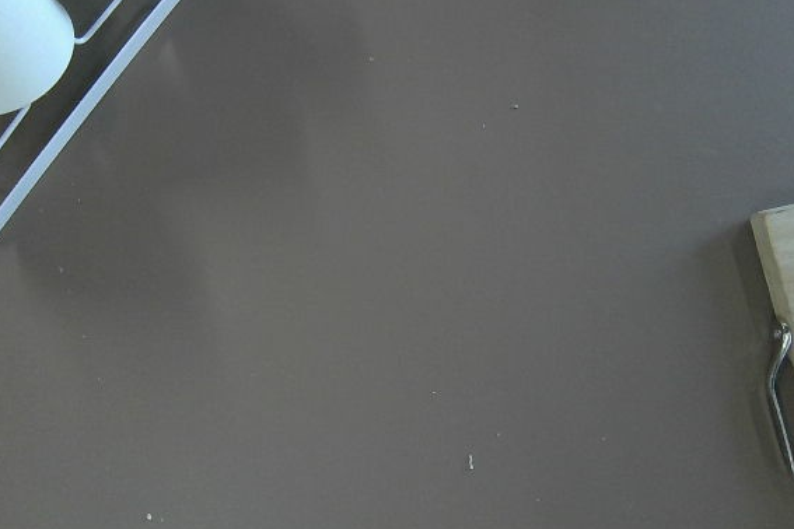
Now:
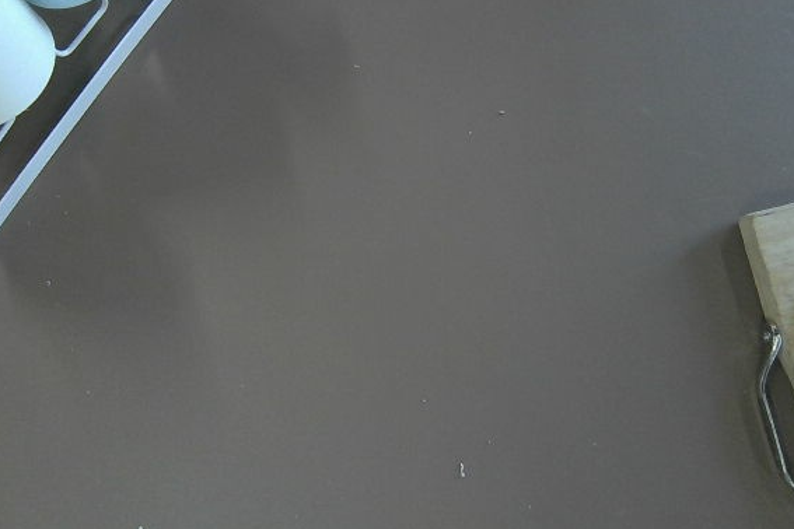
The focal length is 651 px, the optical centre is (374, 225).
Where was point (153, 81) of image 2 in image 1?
[168, 71]
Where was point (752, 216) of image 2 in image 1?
[764, 213]
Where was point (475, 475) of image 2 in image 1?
[483, 467]
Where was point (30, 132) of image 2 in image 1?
[44, 119]
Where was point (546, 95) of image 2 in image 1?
[560, 91]
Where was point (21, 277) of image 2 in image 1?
[34, 264]
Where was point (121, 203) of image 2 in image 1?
[134, 192]
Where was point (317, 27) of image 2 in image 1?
[332, 19]
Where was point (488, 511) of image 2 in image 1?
[496, 504]
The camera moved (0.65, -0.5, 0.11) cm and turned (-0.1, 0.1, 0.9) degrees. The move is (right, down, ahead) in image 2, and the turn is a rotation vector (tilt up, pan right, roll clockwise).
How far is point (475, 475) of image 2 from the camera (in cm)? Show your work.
In image 1: (483, 467)
Lens distortion: small
Corrected for the turn = (483, 467) rotated by (0.1, -0.1, -0.9) degrees = (486, 464)
Shift in x = 486 - 475 = 11 px
Pixels from centre = 486 - 374 = 112 px
Depth = (focal length * move right - pixels from centre * move ahead) / shift = (651 * 0.65 - 112 * 0.11) / 11 = (423.15 - 12.32) / 11 = 410.83 / 11 = 37.3 cm
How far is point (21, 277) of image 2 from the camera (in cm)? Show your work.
In image 1: (34, 264)
Lens distortion: small
Corrected for the turn = (34, 264) rotated by (0.1, -0.1, -0.9) degrees = (33, 268)
Shift in x = 33 - 21 = 12 px
Pixels from centre = 33 - 374 = -341 px
Depth = (focal length * move right - pixels from centre * move ahead) / shift = (651 * 0.65 - (-341) * 0.11) / 12 = (423.15 - (-37.51)) / 12 = 460.66 / 12 = 38.4 cm
